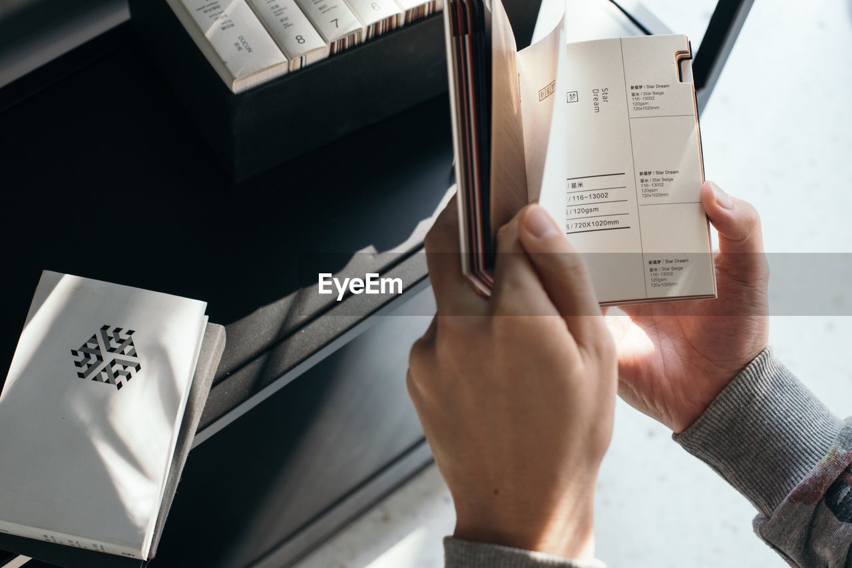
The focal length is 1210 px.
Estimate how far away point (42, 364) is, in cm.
56.8
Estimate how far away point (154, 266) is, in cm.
64.3
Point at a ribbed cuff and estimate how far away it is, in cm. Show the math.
Pixel: (763, 433)
Edge pixels: (715, 470), (809, 392)
Span in pixels = sqrt((809 - 715)^2 + (470 - 392)^2) = 122 px
Actual span: about 6.3 cm
Distance from the camera = focal length * actual span / span in pixels = 1210 * 6.3 / 122 = 62.5 cm
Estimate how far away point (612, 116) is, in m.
0.544
